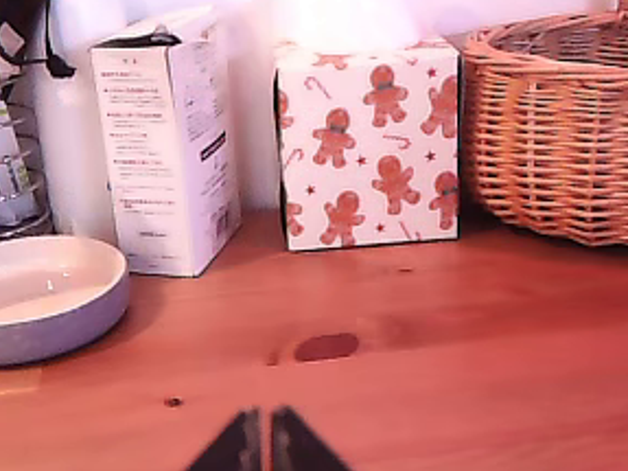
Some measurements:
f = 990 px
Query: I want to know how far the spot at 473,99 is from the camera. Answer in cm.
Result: 65.8 centimeters.
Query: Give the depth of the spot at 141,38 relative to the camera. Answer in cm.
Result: 62.4 centimeters.
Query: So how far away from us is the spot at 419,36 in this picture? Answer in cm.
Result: 69.1 centimeters.
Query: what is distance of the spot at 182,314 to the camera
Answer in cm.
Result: 60.8 centimeters.
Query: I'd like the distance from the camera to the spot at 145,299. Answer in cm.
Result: 63.4 centimeters.
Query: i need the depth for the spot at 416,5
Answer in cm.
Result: 69.7 centimeters.
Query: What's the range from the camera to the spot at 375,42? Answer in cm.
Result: 68.5 centimeters.
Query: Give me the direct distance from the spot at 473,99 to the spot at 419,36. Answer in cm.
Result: 6.7 centimeters.
